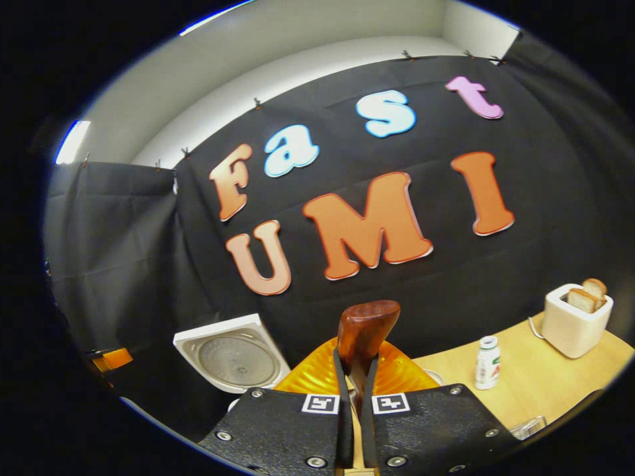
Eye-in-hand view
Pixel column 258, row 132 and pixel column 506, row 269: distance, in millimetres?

1173 millimetres

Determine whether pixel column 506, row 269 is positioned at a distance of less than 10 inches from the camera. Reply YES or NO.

NO

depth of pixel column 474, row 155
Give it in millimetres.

502 millimetres

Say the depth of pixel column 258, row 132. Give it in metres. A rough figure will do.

0.83 metres

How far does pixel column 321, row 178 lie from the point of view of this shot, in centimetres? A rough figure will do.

71 centimetres

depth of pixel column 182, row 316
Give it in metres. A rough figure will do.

0.79 metres

